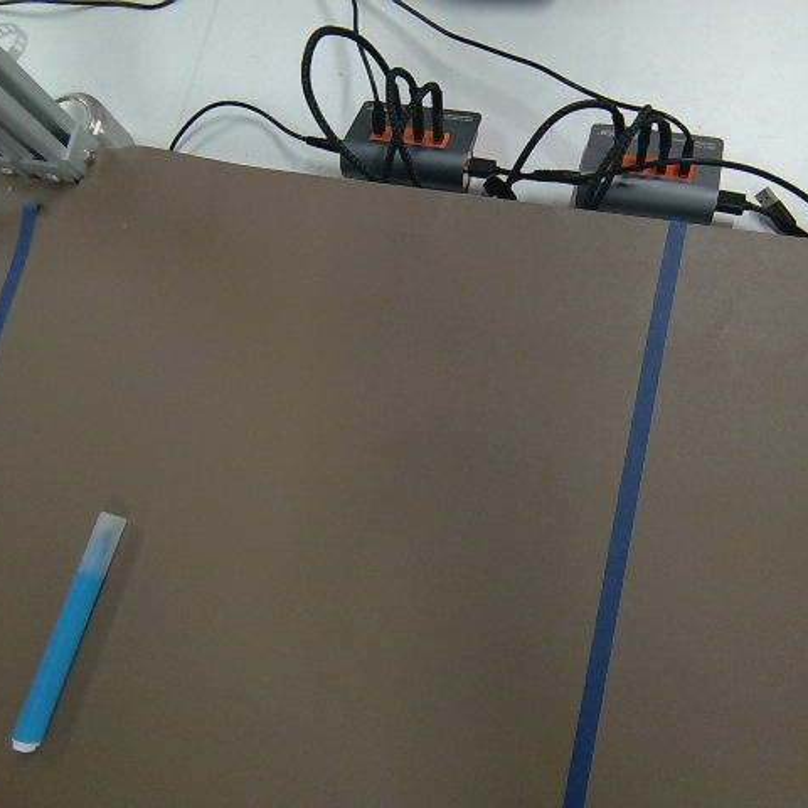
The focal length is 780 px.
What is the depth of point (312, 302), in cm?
46.8
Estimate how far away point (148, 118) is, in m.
0.641
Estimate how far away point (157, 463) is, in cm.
45.7
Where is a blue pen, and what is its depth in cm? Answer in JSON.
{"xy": [47, 689], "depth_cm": 42.4}
